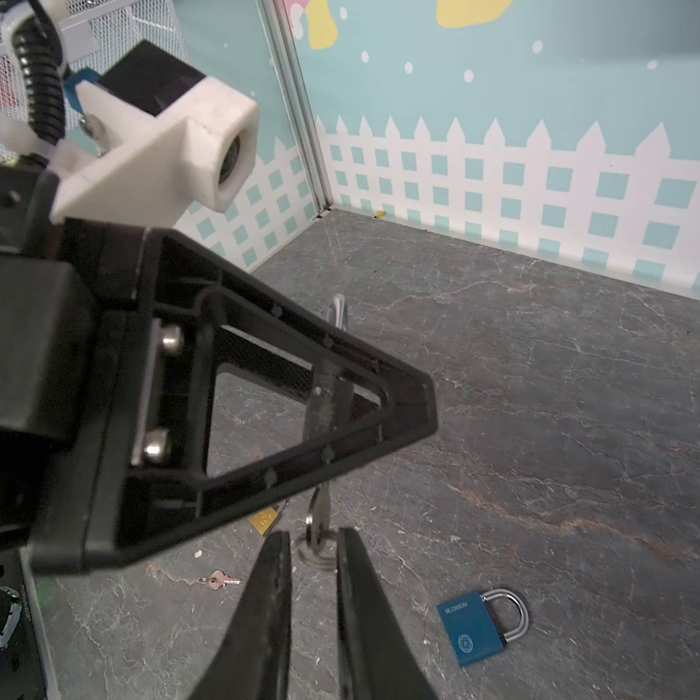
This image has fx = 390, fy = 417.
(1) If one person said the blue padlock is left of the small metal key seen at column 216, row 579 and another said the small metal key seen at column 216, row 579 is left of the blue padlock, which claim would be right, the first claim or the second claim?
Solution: the second claim
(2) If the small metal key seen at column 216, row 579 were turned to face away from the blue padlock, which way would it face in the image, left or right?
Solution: left
